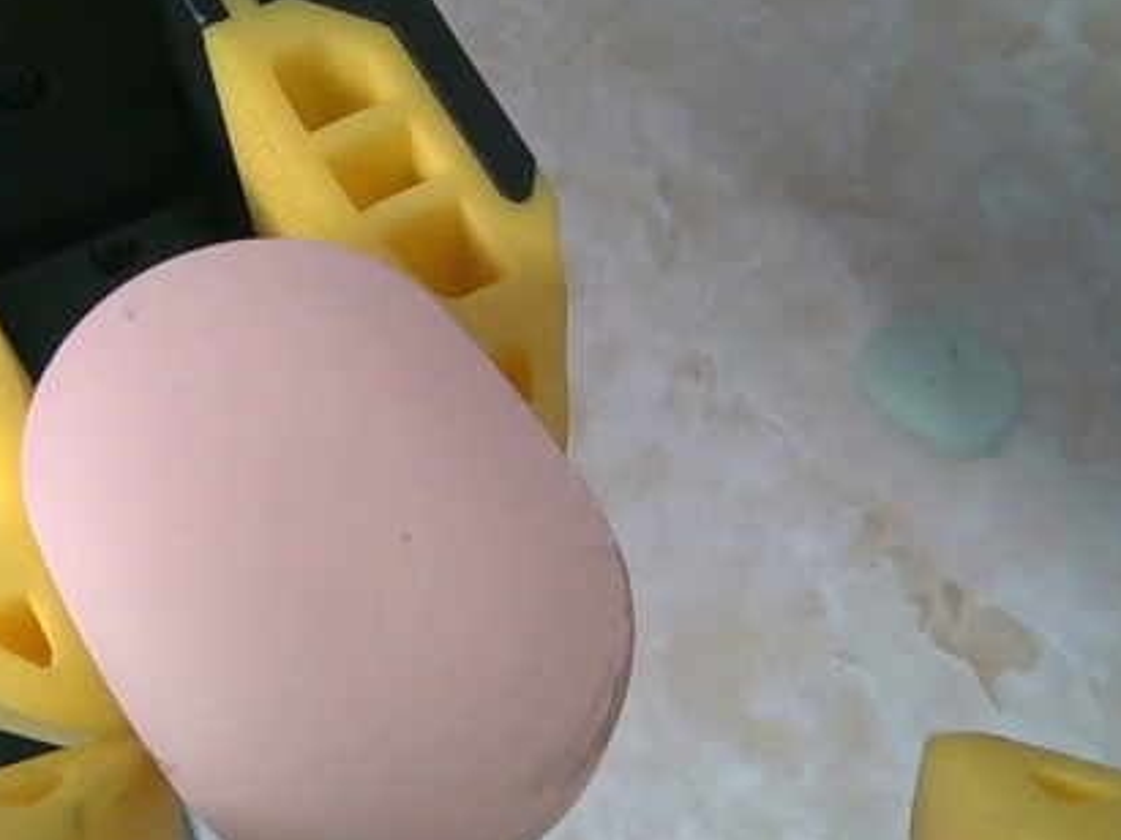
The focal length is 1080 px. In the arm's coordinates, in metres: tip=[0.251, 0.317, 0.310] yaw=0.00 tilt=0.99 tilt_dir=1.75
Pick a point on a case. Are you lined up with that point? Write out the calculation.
Case: at (325, 590)
Spot straight below the gripper: (550, 787)
Error right in the image ≈ -0.010 m
Error up in the image ≈ 0.011 m
Image right, in the arm's axes = (cos(yaw), sin(yaw)) = (cos(0.00), sin(0.00)) = (1.000, 0.000)
Image up, in the arm's axes = (-sin(yaw), cos(yaw)) = (0.000, 1.000)
Move = error right × image right + error up × image up = -0.010 × (1.000, 0.000) + 0.011 × (0.000, 1.000) = (-0.010, 0.011) m
New position = tip + move = (0.251, 0.317) + (-0.010, 0.011) = (0.241, 0.328) m
Distance to move = √((-0.010)² + 0.011²) = 0.015 m
Lined up (within 0.02 m)? 0.015 < 0.02, so yes
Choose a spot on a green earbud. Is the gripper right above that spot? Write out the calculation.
Green earbud: at (942, 383)
Spot straight below the gripper: (550, 787)
Error right in the image ≈ 0.078 m
Error up in the image ≈ 0.173 m
Image right, in the arm's axes = (cos(yaw), sin(yaw)) = (cos(0.00), sin(0.00)) = (1.000, 0.000)
Image up, in the arm's axes = (-sin(yaw), cos(yaw)) = (0.000, 1.000)
Move = error right × image right + error up × image up = 0.078 × (1.000, 0.000) + 0.173 × (0.000, 1.000) = (0.078, 0.173) m
New position = tip + move = (0.251, 0.317) + (0.078, 0.173) = (0.329, 0.490) m
Distance to move = √(0.078² + 0.173²) = 0.190 m
Lined up (within 0.02 m)? 0.190 ≥ 0.02, so no
